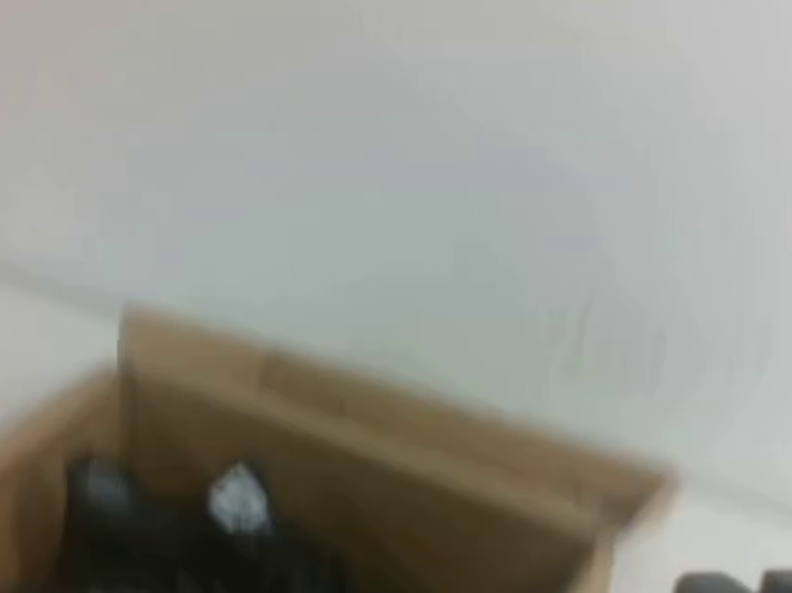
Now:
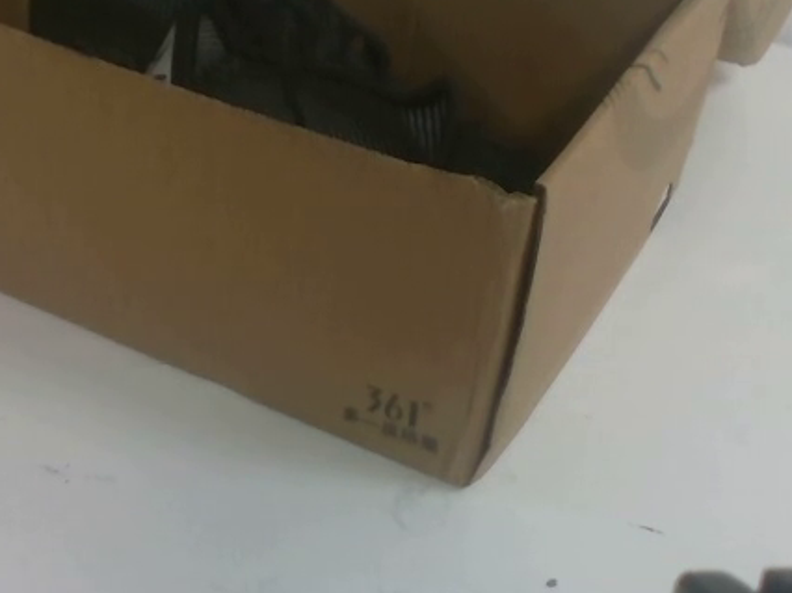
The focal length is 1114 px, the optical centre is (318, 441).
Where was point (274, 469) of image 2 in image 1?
out of view
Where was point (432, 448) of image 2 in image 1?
out of view
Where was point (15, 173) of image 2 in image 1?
out of view
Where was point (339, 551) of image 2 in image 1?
out of view
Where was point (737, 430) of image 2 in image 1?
out of view
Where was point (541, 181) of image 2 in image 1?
out of view
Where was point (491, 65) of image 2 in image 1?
[434, 573]
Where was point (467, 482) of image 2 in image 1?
out of view
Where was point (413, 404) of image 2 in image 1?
out of view
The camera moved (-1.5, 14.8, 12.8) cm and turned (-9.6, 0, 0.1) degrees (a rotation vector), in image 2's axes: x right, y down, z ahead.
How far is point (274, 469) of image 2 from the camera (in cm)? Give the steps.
In image 1: out of view, so can't triangulate
Depth: about 41.0 cm
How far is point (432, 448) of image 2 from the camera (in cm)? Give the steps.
In image 1: out of view, so can't triangulate
Depth: about 41.9 cm
